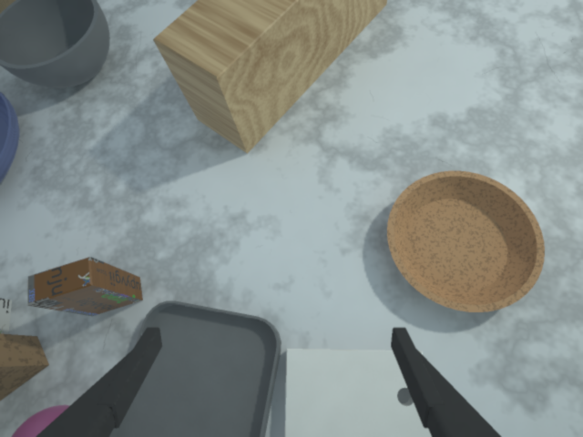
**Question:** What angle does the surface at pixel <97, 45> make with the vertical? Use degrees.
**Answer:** 10 deg

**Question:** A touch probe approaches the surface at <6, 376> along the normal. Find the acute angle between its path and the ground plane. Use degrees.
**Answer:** 0 deg

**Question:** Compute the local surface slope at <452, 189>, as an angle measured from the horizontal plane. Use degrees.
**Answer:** 55 deg

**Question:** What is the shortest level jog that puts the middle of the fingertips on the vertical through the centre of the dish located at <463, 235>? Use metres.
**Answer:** 0.121m

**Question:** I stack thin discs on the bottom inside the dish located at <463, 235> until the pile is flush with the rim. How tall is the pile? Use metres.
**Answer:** 0.016m

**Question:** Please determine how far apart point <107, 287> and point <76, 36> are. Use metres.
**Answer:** 0.276m

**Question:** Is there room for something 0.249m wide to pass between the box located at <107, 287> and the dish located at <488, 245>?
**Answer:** no

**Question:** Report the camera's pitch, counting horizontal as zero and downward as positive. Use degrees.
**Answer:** 68 deg

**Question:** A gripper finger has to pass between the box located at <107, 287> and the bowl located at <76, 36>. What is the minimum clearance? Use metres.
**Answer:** 0.179m

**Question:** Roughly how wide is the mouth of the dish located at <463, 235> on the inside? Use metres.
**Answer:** 0.084m

